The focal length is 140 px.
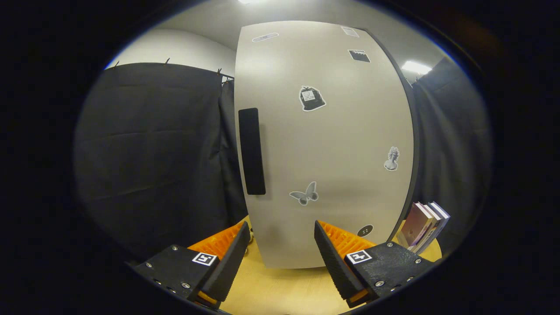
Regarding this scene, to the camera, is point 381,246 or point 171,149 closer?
point 381,246

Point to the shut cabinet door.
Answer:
(324, 144)

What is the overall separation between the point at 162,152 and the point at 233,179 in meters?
0.54

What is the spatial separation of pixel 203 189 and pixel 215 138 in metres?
0.43

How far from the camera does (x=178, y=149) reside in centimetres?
72.0

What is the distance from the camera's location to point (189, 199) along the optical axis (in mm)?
749

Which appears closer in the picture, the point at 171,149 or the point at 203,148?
the point at 171,149

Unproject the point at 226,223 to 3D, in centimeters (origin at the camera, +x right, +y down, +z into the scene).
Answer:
(-42.2, 50.9, 91.4)

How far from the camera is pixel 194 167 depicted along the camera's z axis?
81.3 cm

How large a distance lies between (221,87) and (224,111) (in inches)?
14.09

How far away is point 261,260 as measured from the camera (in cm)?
43.8

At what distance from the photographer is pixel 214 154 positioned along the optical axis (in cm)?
92.8

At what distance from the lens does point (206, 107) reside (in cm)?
92.3

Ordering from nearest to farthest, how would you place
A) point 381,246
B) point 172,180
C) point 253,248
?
point 381,246, point 253,248, point 172,180

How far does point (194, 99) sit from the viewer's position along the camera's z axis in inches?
32.15

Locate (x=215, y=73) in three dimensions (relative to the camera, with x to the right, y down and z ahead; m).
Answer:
(-0.651, -0.983, 0.995)

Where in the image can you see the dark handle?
(251, 150)

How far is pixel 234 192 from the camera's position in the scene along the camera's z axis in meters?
0.94

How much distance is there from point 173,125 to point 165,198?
1.719ft
